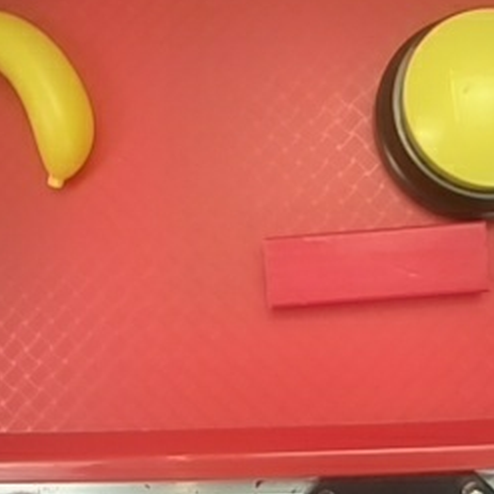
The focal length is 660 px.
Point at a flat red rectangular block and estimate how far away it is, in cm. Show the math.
Position in the image: (375, 265)
Edges: (265, 274), (489, 257)
Size in pixels = sqrt((489 - 265)**2 + (274 - 257)**2) = 225 px
True size ~ 9.7 cm
Distance from the camera = focal length * true size / size in pixels = 660 * 9.7 / 225 = 28.5 cm
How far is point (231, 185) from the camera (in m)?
0.30
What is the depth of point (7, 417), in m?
0.29
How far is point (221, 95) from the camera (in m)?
0.30
